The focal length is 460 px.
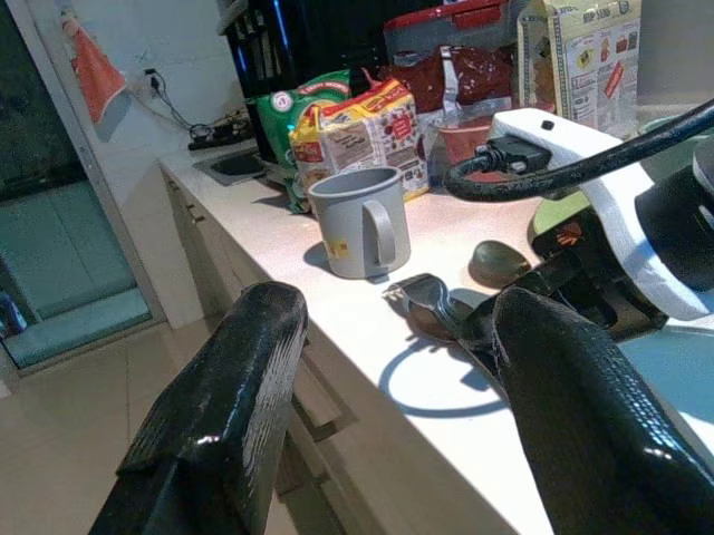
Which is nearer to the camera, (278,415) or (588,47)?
(278,415)

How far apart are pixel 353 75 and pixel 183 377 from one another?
2.004 ft

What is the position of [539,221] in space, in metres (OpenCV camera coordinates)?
(0.159, -0.039, 0.402)

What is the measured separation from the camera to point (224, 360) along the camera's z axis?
2.70 inches

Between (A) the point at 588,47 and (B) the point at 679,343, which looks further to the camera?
(A) the point at 588,47

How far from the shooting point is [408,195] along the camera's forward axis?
0.57m

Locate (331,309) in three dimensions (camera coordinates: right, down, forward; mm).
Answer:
(-23, 36, 363)

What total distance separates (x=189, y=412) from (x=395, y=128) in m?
0.51

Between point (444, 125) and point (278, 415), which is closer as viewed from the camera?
point (278, 415)

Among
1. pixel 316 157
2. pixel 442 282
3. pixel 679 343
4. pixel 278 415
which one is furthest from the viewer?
pixel 316 157

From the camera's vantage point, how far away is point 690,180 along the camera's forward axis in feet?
0.53

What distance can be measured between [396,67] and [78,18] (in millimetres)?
1393

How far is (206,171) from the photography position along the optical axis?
111.4 centimetres

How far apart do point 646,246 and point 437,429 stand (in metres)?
0.12

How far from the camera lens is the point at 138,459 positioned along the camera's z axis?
0.190 feet

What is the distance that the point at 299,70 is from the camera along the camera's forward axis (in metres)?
0.63

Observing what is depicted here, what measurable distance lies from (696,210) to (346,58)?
567 millimetres

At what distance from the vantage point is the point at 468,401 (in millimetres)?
237

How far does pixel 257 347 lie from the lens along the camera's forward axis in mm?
72

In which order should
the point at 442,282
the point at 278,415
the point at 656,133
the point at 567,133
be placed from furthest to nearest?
1. the point at 442,282
2. the point at 567,133
3. the point at 656,133
4. the point at 278,415

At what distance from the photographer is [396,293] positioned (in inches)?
14.20

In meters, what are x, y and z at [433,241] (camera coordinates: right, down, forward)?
(0.072, -0.023, 0.443)

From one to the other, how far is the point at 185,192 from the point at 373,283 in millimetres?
768
